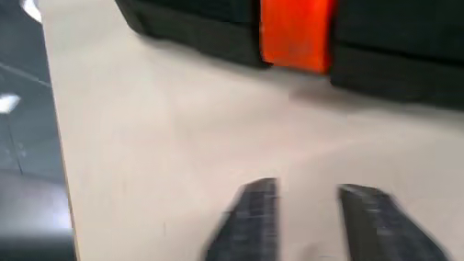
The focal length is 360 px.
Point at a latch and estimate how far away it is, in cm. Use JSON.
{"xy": [298, 19], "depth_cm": 14.9}
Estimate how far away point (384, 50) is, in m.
0.144
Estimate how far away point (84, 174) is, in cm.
15.6
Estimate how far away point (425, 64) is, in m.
0.141
